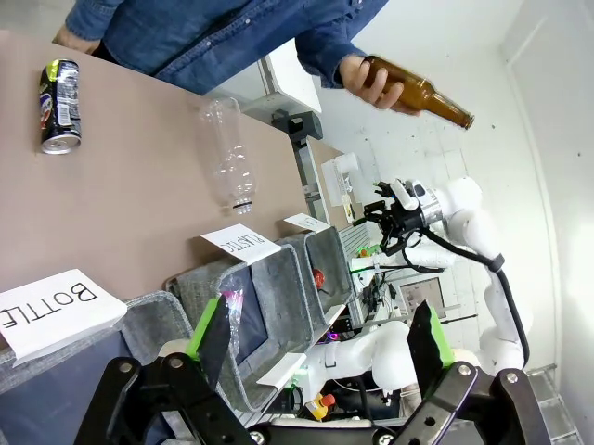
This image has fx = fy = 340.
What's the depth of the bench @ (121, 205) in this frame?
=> 16.8 in.
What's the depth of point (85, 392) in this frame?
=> 11.8 in.
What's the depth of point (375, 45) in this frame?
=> 112.5 in.
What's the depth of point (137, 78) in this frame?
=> 19.5 in.
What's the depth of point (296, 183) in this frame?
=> 42.5 in.
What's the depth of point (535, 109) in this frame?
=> 102.4 in.
